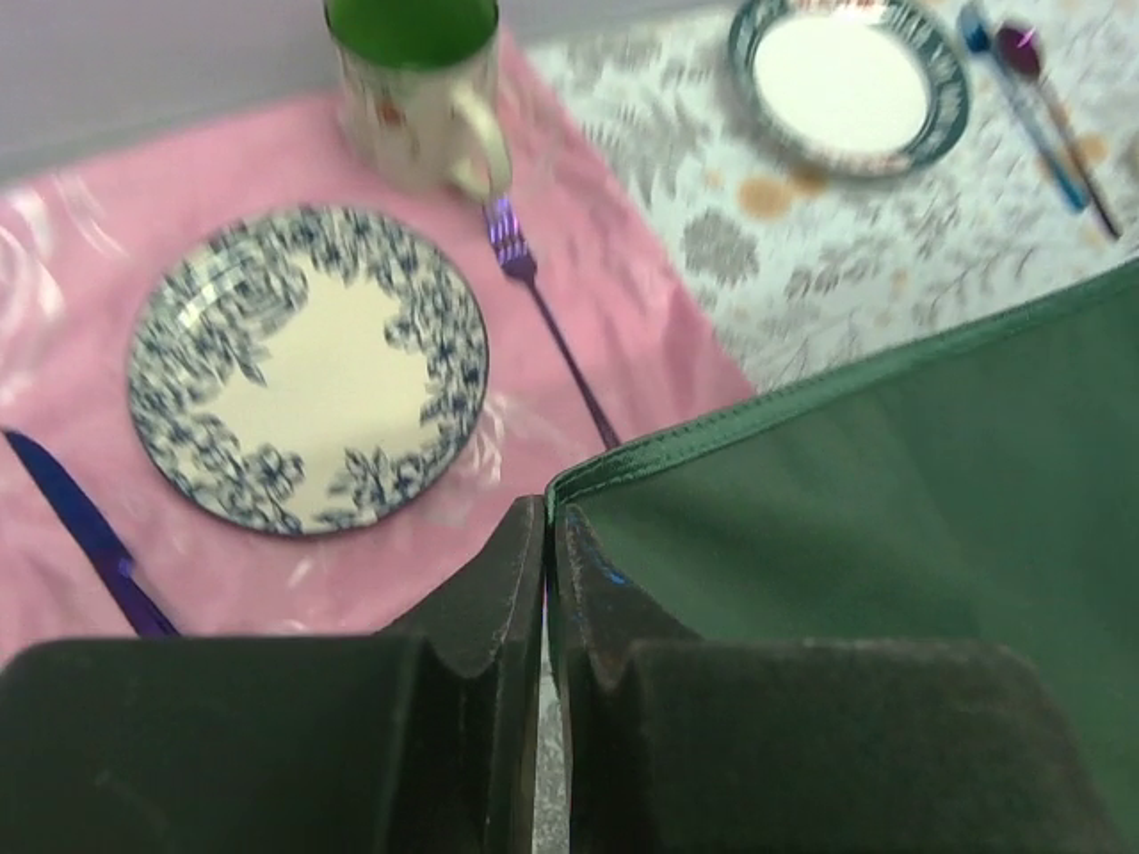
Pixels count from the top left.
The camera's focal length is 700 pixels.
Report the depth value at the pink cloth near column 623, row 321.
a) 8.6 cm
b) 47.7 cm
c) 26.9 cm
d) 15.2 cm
b) 47.7 cm
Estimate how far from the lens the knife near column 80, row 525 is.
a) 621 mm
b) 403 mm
b) 403 mm
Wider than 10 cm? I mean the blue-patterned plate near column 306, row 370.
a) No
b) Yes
b) Yes
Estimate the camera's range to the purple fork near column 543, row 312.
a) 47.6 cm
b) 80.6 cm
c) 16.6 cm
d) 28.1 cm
a) 47.6 cm
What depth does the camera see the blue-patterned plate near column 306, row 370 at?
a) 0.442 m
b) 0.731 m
a) 0.442 m
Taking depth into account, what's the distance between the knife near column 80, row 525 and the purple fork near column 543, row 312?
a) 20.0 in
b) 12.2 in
b) 12.2 in
